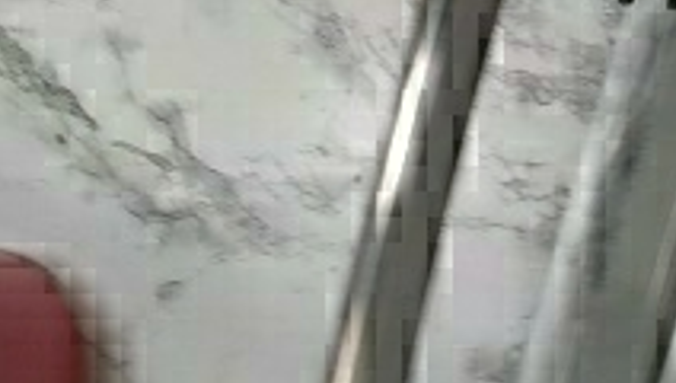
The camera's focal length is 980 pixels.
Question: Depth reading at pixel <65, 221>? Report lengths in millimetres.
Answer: 461 mm

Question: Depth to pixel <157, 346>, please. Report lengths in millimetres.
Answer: 448 mm

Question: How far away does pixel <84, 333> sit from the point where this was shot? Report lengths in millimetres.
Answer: 459 mm

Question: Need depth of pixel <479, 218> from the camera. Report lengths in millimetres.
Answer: 404 mm

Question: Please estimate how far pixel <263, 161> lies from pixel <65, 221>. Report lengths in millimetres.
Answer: 96 mm

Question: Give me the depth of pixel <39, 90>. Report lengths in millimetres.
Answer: 465 mm

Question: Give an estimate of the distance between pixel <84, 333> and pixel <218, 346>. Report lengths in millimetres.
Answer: 63 mm

